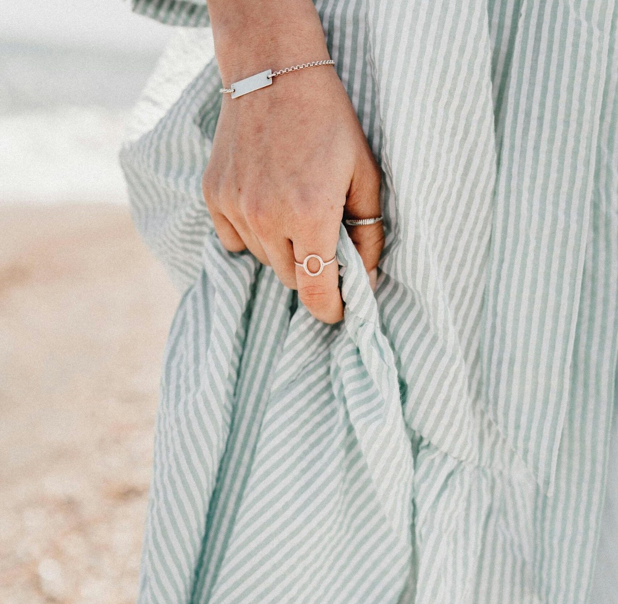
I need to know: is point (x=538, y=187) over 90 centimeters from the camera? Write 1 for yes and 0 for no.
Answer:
0
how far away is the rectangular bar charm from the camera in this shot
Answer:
41.6 centimeters
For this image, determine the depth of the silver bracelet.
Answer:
41.3 centimeters
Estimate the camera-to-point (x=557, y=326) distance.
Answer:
42.1 centimeters
